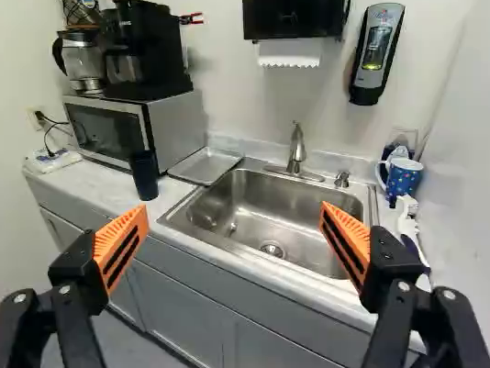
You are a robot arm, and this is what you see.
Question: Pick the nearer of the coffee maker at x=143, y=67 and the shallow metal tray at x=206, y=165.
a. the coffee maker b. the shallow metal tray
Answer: a

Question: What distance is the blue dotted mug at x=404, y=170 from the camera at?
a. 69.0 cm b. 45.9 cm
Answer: a

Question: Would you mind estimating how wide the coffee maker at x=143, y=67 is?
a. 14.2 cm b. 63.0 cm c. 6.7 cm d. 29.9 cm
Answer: d

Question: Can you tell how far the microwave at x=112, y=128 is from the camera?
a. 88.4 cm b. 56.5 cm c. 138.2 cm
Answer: a

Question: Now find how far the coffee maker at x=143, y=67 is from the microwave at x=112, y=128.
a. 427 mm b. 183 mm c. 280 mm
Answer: c

